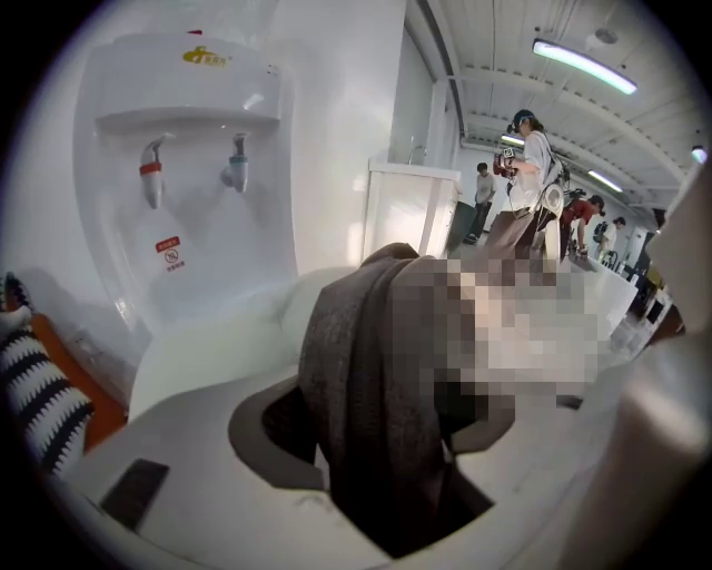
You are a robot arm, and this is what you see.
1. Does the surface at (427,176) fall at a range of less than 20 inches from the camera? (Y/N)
N
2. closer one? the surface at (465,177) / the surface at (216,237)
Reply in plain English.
Looks like the surface at (216,237).
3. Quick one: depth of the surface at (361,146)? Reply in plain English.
Somewhere near 29.0 inches.
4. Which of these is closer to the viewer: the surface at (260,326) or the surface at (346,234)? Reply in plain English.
Pretty sure it's the surface at (260,326).
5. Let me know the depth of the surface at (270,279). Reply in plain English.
Its depth is about 11.1 inches.
